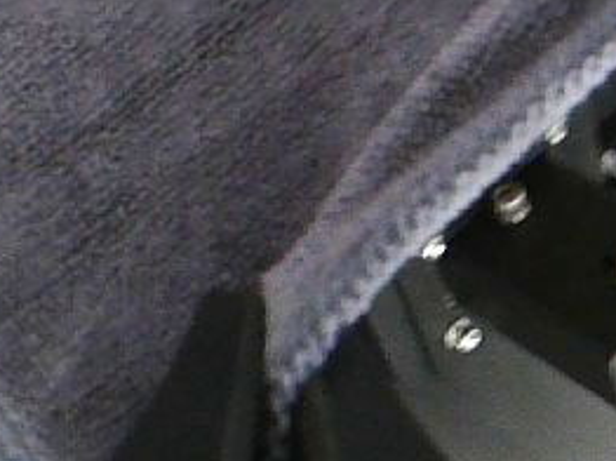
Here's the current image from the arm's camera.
Taking the spot at (219, 433) as the reference, the spot at (476, 384) is farther away by 0.24 meters.
In this image, the depth of the spot at (541, 405) is roughly 0.32 meters.
The distance between the lens and the spot at (278, 356) is 0.10 meters.
The distance of the spot at (476, 384) from the spot at (403, 443) is about 0.25 meters.
